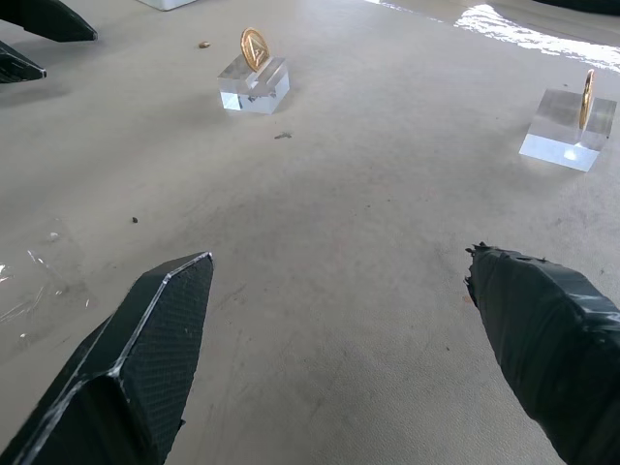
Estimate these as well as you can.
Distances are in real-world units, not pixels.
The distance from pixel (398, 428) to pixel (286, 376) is 1.6 inches.
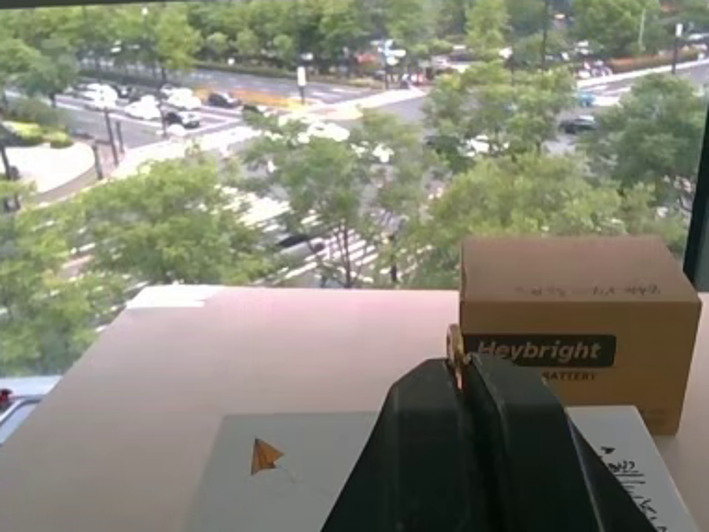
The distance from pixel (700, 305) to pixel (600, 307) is 1.9 inches.
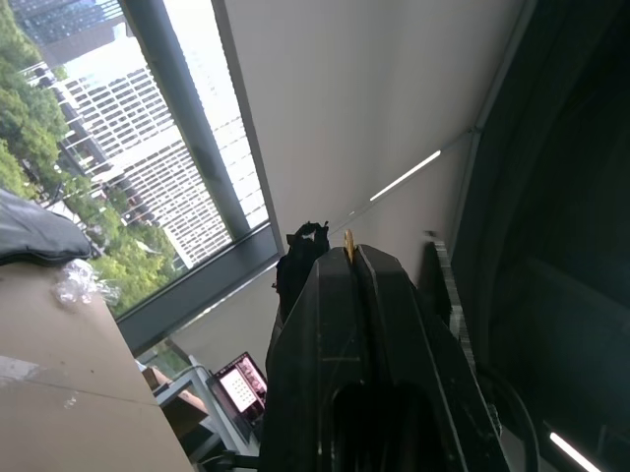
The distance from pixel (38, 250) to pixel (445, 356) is 29.1 inches.
